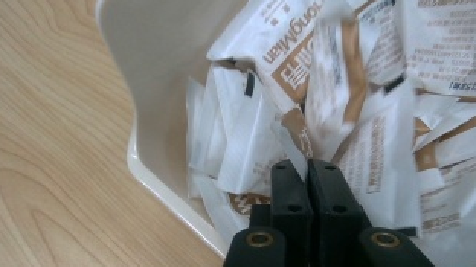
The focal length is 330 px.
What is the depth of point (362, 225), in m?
0.077
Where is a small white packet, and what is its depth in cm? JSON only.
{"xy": [376, 162], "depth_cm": 10.4}
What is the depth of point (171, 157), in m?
0.145
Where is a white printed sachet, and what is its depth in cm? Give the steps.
Position in the image: (255, 150)
Edge pixels: (243, 193), (270, 101)
Span in the image = sqrt((270 - 243)^2 + (193 - 101)^2) = 96 px
Actual span: about 3.8 cm
Depth = focal length * actual span / span in the image = 330 * 3.8 / 96 = 13.1 cm
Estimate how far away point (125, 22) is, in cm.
10.6
